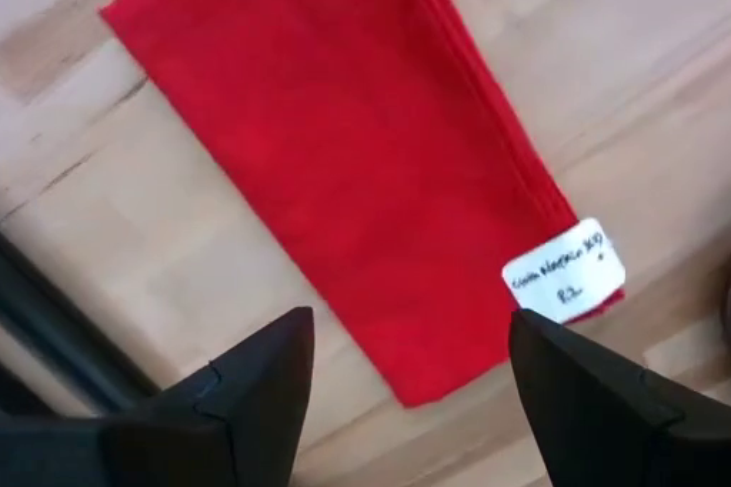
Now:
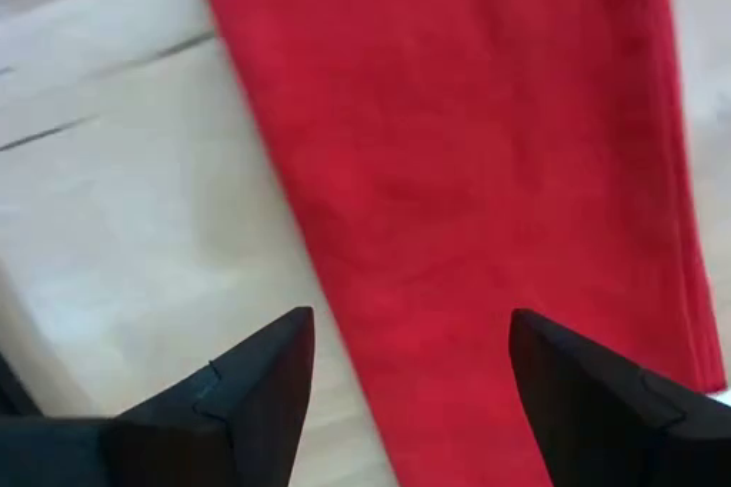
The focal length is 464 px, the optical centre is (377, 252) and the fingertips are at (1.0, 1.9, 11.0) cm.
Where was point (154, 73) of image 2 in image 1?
[122, 112]
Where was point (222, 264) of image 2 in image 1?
[200, 223]
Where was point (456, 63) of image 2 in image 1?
[301, 53]
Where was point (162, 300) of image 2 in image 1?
[171, 256]
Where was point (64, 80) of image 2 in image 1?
[72, 132]
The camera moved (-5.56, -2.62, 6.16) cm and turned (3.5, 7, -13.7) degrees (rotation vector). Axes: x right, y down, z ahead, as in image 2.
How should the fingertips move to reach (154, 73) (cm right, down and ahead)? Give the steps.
Same point in image 1: (122, 112)
Lens distortion: small
Corrected for the turn = (122, 112) rotated by (-3.5, -7, 13.7) degrees = (90, 67)
Shift in x = 90 - 154 = -64 px
Pixels from centre = 90 - 377 = -287 px
Depth = (focal length × move right - pixels from centre × move ahead) / shift = (464 × (-5.56) - (-287) × 6.16) / (-64) = (-2579.84 - (-1767.92)) / (-64) = -811.92 / (-64) = 12.7 cm
Right of the camera = (x - centre x) × depth / focal length = (154 - 377) × 12.7 / 464 = -6.1 cm
Down from the camera = (y - centre y) × depth / focal length = (73 - 252) × 12.7 / 464 = -4.9 cm
From the fingertips = (right, down, depth) - fingertips = (-6.1, -4.9, 12.7) - (1.0, 1.9, 11.0) = (-7.1, -6.8, 1.7) cm
Would closing now pinch that exact spot? no
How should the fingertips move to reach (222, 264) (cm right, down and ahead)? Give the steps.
Same point in image 1: (200, 223)
Lens distortion: small
Corrected for the turn = (200, 223) rotated by (-3.5, -7, 13.7) degrees = (143, 200)
Shift in x = 143 - 222 = -79 px
Pixels from centre = 143 - 377 = -234 px
Depth = (focal length × move right - pixels from centre × move ahead) / shift = (464 × (-5.56) - (-234) × 6.16) / (-79) = (-2579.84 - (-1441.44)) / (-79) = -1138.4 / (-79) = 14.4 cm
Right of the camera = (x - centre x) × depth / focal length = (222 - 377) × 14.4 / 464 = -4.8 cm
Down from the camera = (y - centre y) × depth / focal length = (264 - 252) × 14.4 / 464 = 0.4 cm
From the fingertips = (right, down, depth) - fingertips = (-4.8, 0.4, 14.4) - (1.0, 1.9, 11.0) = (-5.8, -1.5, 3.4) cm
Would closing now pinch that exact spot? no
